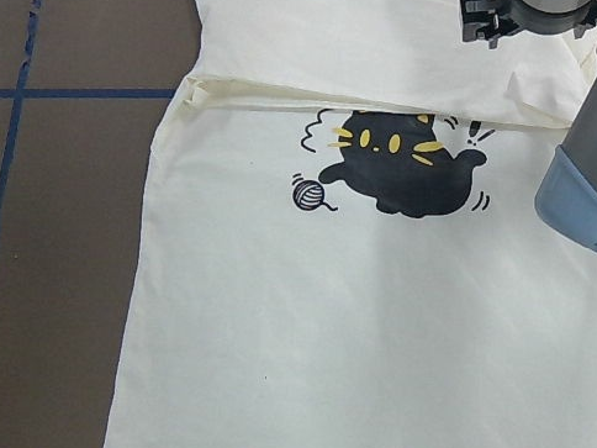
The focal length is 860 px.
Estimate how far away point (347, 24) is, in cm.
92.3
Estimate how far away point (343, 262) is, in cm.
83.1
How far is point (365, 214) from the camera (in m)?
0.849
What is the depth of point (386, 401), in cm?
78.4
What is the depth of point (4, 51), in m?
0.906
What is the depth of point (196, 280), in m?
0.825
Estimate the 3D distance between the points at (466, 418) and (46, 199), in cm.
46.5
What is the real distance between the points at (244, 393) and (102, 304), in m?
0.164
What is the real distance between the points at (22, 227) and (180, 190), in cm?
15.5
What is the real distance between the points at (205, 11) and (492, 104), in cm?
31.8
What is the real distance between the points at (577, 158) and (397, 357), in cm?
33.3
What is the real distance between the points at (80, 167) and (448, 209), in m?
0.370
